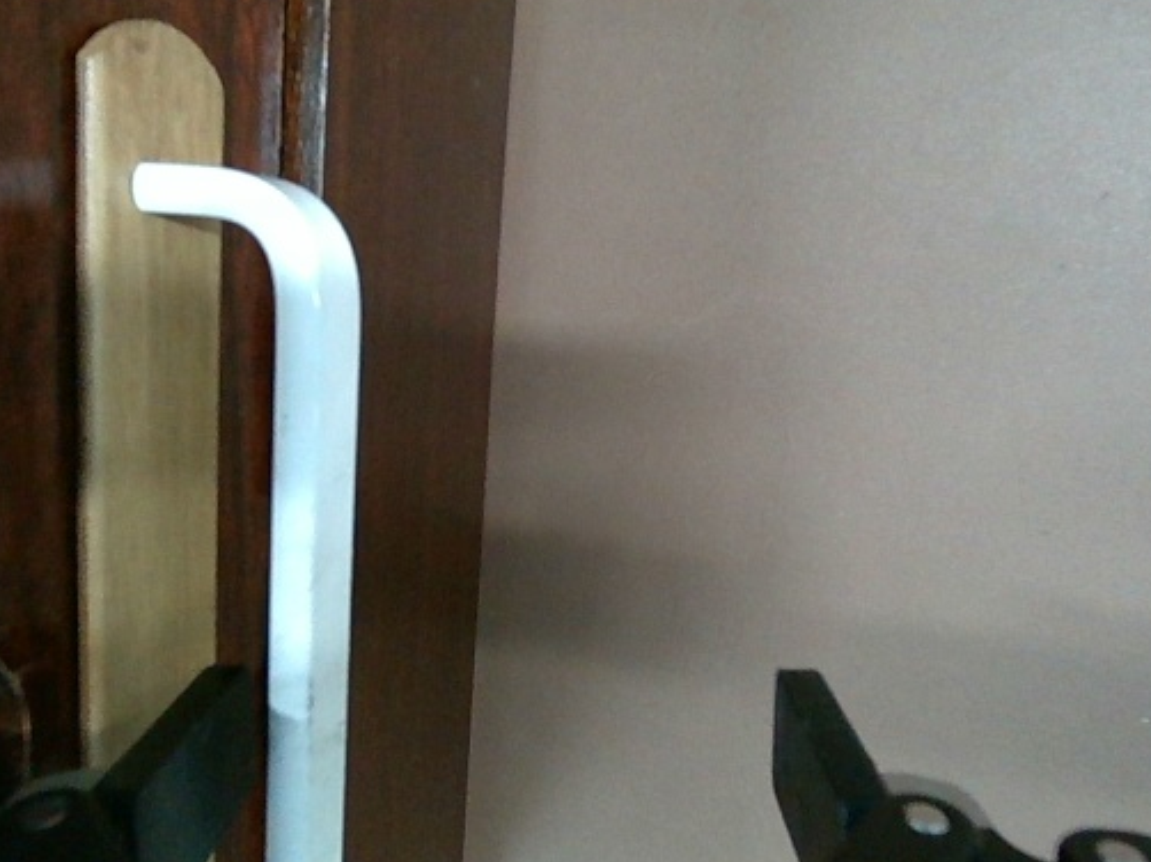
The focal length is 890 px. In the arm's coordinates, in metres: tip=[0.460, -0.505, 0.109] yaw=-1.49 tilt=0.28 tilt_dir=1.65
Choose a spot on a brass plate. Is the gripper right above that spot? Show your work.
Brass plate: at (150, 395)
Where the gripper would land: (642, 544)
Error right in the picture ≈ -0.045 m
Error up in the picture ≈ 0.064 m
Picture right, in the arm's axes = (cos(yaw), sin(yaw)) = (cos(-1.49), sin(-1.49)) = (0.081, -0.997)
Picture up, in the arm's axes = (-sin(yaw), cos(yaw)) = (0.997, 0.081)
Move = error right · picture right + error up · picture up = -0.045 · (0.081, -0.997) + 0.064 · (0.997, 0.081) = (0.060, 0.050) m
Target = tip + move = (0.460, -0.505) + (0.060, 0.050) = (0.520, -0.455) m
Distance to move = √(0.060² + 0.050²) = 0.078 m
Lined up (within 0.02 m)? 0.078 ≥ 0.02, so no
